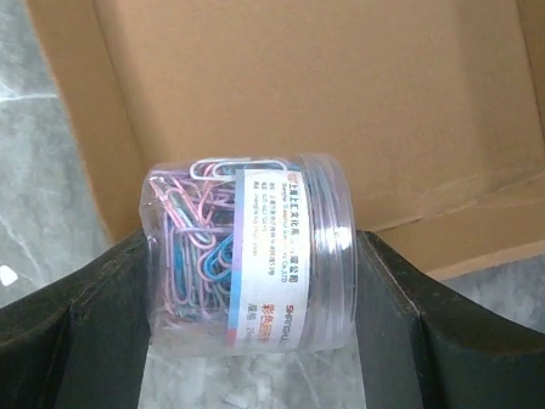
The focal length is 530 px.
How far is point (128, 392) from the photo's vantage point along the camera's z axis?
11.5 cm

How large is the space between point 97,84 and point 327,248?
12.6 centimetres

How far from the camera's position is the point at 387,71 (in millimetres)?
232

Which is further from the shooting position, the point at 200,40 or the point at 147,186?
the point at 200,40

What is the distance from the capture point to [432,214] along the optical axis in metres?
0.240

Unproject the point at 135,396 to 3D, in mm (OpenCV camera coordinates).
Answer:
(-31, 44, 123)

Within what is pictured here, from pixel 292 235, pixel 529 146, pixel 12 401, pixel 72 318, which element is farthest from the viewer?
pixel 529 146

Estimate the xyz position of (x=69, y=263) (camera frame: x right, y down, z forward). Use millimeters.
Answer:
(-98, 28, 257)

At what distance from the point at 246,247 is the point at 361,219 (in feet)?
0.388

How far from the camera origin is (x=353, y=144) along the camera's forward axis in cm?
23.7

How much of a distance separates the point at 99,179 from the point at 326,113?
0.103 m

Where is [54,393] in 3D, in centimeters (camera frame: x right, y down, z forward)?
(-3.1, 2.7, 7.7)

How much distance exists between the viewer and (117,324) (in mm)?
106

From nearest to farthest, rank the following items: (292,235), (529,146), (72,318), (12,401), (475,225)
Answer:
(12,401)
(72,318)
(292,235)
(475,225)
(529,146)

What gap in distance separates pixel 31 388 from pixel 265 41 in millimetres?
189

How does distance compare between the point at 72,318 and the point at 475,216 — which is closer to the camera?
the point at 72,318

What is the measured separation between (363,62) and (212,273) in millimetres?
137

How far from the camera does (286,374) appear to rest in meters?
0.256

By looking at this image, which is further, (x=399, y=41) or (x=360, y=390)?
(x=360, y=390)

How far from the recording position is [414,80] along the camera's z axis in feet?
0.761

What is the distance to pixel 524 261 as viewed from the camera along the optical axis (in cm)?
24.5

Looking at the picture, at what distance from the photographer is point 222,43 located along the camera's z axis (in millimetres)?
232

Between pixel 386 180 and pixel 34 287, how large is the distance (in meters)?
0.176
